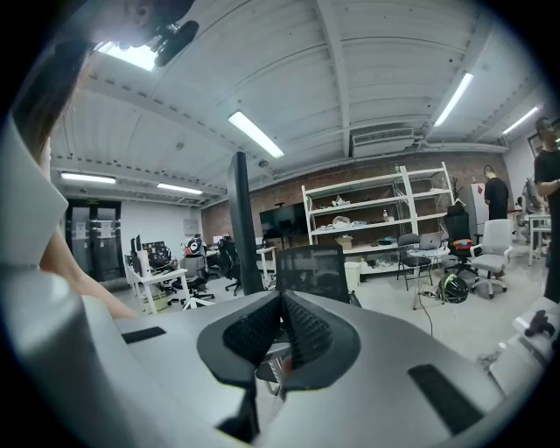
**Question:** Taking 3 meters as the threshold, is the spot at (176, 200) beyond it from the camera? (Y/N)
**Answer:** Y

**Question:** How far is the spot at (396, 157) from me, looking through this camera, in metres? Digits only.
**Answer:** 2.51

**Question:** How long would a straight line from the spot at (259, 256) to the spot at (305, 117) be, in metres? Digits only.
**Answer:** 3.77

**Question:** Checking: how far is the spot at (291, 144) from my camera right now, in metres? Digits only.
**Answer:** 2.63

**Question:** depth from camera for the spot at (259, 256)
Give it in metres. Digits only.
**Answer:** 4.08

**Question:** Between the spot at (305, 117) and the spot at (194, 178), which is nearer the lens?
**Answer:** spot at (305, 117)

